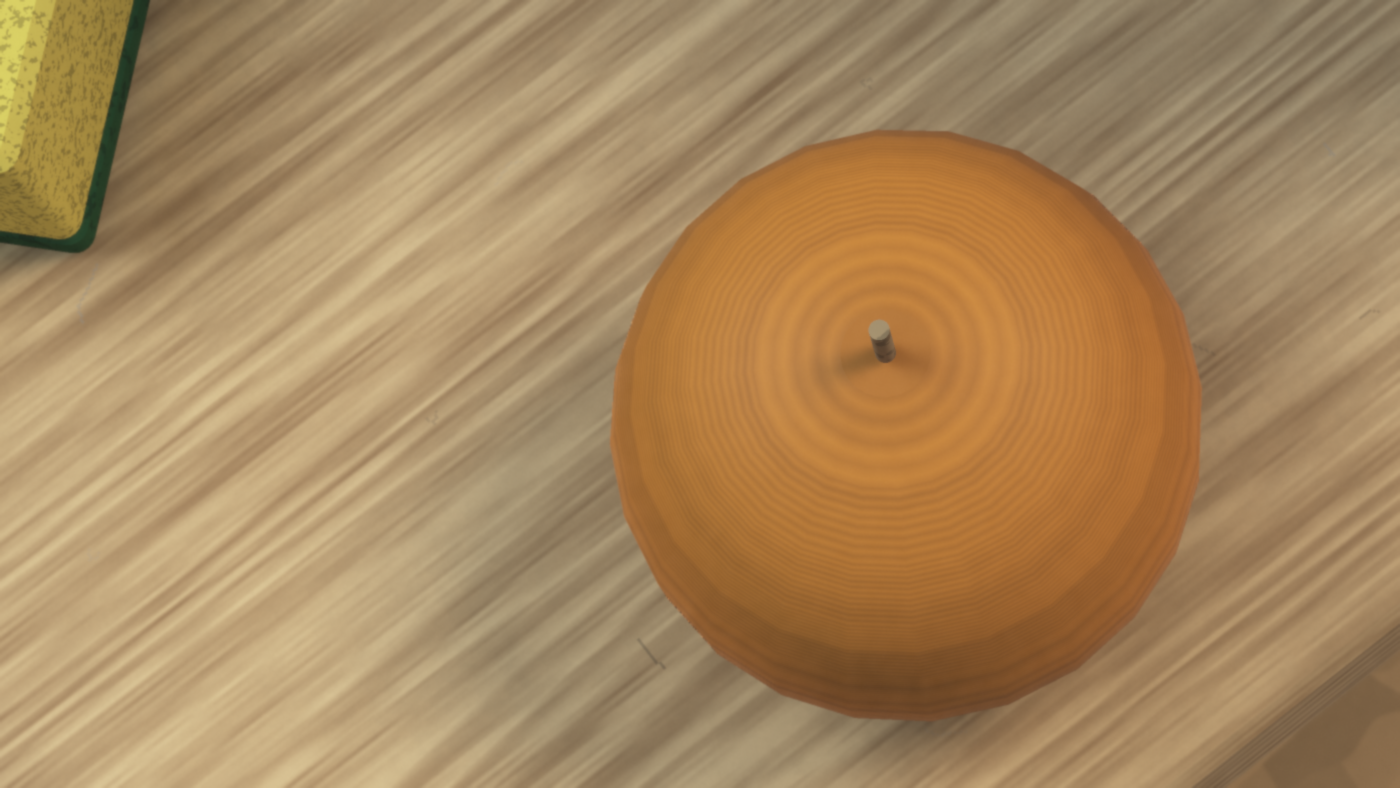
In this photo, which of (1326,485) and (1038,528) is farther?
(1326,485)

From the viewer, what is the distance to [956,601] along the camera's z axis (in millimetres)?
448

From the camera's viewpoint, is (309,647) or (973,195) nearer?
(973,195)

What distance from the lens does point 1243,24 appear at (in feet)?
1.72

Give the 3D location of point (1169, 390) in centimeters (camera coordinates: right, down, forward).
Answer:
(5.8, 0.0, 45.8)

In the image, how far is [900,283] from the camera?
44.8cm

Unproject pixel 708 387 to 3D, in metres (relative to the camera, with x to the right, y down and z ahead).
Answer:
(0.001, -0.001, 0.452)

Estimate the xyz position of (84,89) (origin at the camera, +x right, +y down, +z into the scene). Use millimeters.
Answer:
(-87, -43, 522)

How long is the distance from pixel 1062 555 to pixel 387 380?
0.12m

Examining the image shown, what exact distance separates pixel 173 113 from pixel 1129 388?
6.35 inches

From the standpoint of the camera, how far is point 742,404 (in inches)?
17.68

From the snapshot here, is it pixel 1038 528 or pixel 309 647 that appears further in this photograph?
pixel 309 647

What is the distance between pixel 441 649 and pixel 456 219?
6.2 cm

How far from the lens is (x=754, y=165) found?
0.53m

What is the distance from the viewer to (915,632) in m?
0.45

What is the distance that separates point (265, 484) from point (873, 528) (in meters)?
0.11

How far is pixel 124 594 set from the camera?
0.52 metres

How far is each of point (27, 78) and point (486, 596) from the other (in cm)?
9.5

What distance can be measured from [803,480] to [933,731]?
7.0 centimetres

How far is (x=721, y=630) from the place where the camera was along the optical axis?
0.46 meters

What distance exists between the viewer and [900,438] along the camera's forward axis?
17.44 inches
